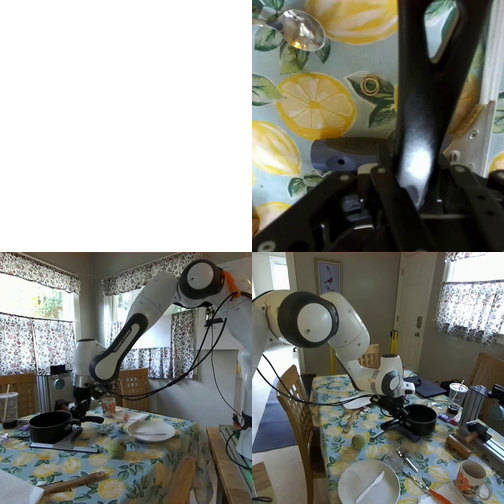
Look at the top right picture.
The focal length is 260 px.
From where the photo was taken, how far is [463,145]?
0.210 meters

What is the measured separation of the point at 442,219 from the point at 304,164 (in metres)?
0.206

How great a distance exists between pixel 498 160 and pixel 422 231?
21.4 centimetres

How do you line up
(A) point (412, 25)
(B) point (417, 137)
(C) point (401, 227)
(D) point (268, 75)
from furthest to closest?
(D) point (268, 75)
(B) point (417, 137)
(A) point (412, 25)
(C) point (401, 227)

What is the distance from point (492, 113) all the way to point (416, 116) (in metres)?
0.126

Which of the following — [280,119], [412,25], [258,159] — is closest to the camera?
[412,25]

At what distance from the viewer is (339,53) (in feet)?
0.711

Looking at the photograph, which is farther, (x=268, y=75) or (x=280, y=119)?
(x=280, y=119)

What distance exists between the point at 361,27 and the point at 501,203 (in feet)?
0.522

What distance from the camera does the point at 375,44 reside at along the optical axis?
0.696ft

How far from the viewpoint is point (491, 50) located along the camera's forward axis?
0.209 m

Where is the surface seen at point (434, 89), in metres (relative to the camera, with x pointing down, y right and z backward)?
(-0.017, 0.025, -0.118)

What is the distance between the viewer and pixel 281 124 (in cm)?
25.1

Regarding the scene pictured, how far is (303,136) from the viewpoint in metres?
0.257

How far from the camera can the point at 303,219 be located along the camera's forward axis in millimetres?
91

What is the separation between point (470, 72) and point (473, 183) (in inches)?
4.99

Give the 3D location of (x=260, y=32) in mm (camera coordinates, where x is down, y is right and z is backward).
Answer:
(-78, -98, -208)

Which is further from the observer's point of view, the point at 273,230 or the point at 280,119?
the point at 280,119

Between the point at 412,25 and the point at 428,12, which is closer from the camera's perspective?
the point at 412,25

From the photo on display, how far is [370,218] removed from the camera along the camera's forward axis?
0.122 metres

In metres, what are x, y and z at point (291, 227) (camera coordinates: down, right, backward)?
(0.035, -0.030, -0.088)

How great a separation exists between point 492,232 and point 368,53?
170mm

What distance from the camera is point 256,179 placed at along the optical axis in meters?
0.290
